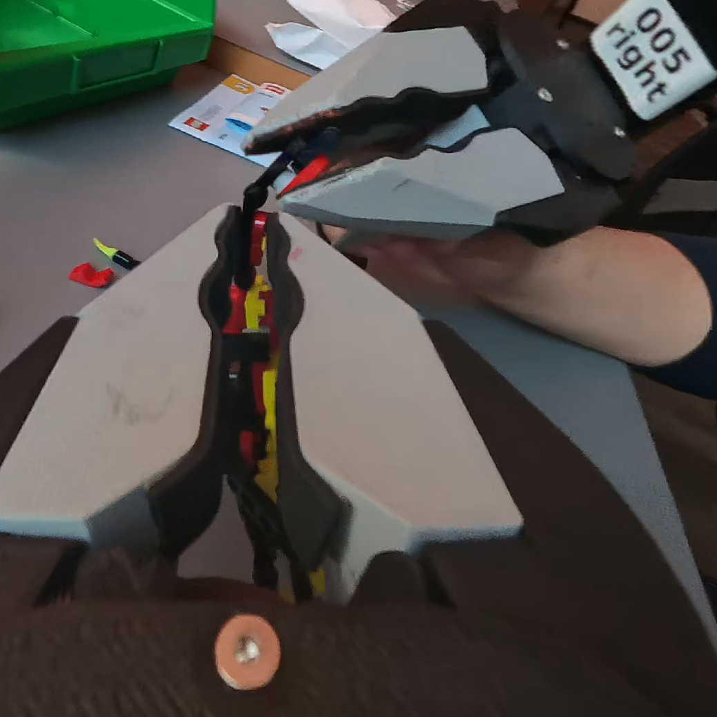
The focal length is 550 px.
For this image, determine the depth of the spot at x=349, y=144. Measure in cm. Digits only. 16.8
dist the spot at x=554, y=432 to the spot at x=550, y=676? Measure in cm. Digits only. 3.3
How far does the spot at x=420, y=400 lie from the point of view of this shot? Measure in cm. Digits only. 8.5
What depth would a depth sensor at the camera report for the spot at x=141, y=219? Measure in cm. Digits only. 27.1
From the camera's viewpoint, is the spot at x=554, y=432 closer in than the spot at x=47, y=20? yes
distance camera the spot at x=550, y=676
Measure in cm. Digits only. 5.8
